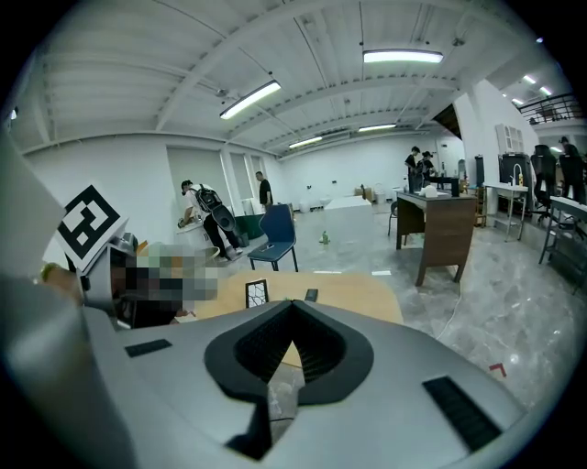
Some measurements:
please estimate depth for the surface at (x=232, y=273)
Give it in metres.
Approximately 1.797 m.
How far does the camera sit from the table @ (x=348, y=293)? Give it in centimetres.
Approximately 56.9 cm.
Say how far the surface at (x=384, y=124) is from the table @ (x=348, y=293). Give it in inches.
Approximately 202.3 in.
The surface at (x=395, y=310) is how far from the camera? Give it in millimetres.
Approximately 406 mm.
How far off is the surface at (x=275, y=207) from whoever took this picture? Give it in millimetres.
Approximately 1497 mm.
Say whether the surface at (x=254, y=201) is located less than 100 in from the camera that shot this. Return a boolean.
False
